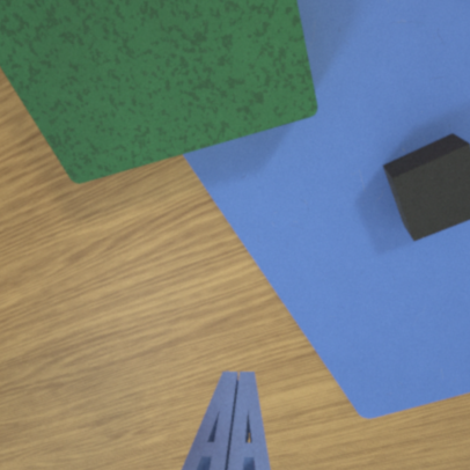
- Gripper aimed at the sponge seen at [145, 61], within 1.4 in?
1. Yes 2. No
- 2
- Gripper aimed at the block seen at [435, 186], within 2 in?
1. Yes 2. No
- 2
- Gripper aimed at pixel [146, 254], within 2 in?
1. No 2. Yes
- 1
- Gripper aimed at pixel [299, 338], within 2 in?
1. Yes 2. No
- 2
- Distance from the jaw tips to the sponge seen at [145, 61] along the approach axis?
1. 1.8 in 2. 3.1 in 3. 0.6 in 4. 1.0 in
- 2
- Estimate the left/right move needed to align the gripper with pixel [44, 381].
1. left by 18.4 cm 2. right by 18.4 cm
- 1
